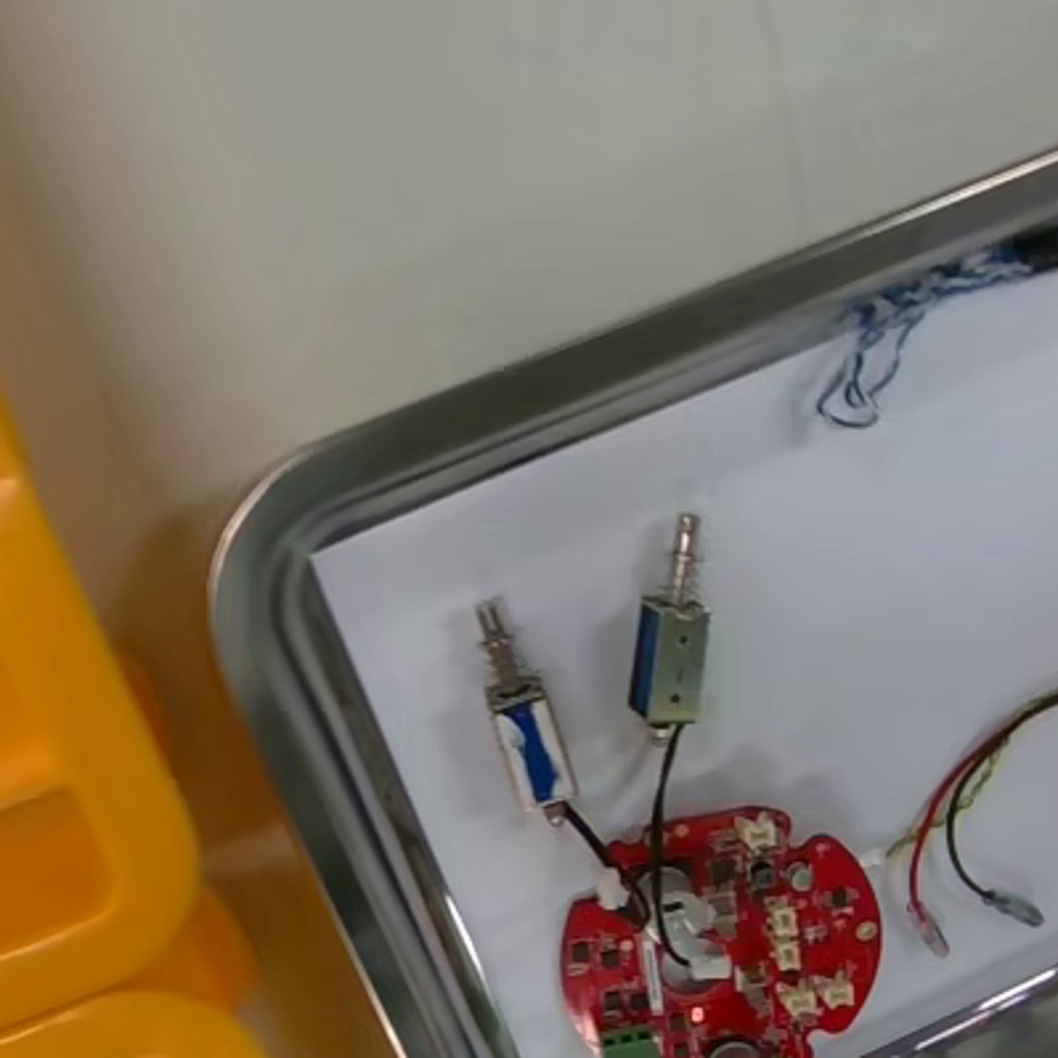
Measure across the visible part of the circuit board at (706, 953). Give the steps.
Real size ≈ 8.9 cm
Endpoints: (563, 974), (878, 928)
Size in the image = √((878 − 563)² + (974 − 928)²) = 318 px
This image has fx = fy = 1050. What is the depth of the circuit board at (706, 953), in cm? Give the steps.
Distance from the camera = focal length × real size ÷ size in the image = 1050 × 8.9 ÷ 318 = 29.4 cm
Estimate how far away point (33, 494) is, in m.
0.17
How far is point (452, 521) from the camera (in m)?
0.25
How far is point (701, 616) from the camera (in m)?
0.26
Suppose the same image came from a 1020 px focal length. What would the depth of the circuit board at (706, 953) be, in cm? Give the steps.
Distance from the camera = focal length × real size ÷ size in the image = 1020 × 8.9 ÷ 318 = 28.5 cm
